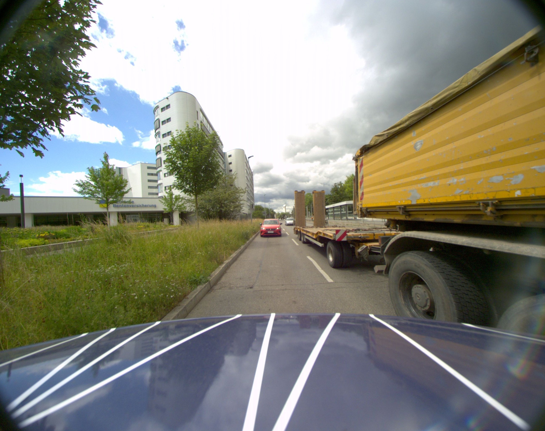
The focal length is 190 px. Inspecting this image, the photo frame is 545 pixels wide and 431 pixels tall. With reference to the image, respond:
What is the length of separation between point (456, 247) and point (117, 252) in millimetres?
7533

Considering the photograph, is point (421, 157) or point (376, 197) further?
point (376, 197)

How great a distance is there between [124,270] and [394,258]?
5.74 meters

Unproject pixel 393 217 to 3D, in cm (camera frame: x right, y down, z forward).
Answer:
(159, 0, 254)

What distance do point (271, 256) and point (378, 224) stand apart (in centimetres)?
579

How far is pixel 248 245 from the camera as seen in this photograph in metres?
11.0

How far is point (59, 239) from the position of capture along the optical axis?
12.1 meters

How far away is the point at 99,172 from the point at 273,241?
14763 millimetres

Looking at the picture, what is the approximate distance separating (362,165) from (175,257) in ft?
18.2

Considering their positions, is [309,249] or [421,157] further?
[309,249]

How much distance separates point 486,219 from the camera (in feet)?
4.59

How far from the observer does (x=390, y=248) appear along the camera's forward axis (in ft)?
9.39

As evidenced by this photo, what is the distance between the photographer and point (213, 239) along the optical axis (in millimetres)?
7989

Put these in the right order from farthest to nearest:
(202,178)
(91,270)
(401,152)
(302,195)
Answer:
(302,195) > (202,178) > (91,270) > (401,152)

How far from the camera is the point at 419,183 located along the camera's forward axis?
2.01 meters

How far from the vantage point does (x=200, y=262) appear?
534 centimetres

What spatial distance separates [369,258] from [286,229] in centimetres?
1996

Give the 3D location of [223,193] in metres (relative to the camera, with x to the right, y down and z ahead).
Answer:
(-5.13, -2.50, 19.54)

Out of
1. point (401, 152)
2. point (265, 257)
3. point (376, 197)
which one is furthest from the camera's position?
point (265, 257)

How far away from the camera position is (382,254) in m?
2.93

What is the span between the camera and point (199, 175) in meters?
11.8

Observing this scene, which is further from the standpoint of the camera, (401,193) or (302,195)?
(302,195)

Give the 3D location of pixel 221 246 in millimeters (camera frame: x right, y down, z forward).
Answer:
(-2206, 1218, 8071)
